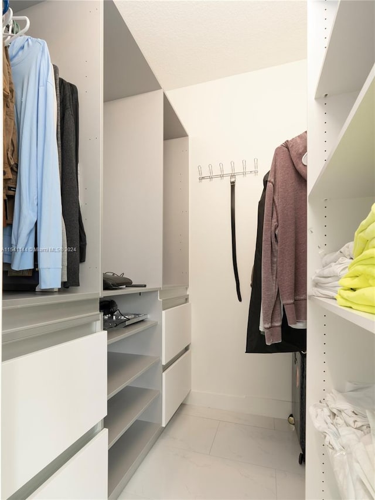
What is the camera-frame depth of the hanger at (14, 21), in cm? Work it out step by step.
Edge pixels: (9, 7), (8, 44)
True size across the line of sight ≈ 13.1 cm
Apparent size = √((9 - 8)² + (44 - 7)²) = 37 px
Focal length ≈ 270 px
Distance = focal length · true size / apparent size = 270 · 13.1 / 37 = 95.6 cm
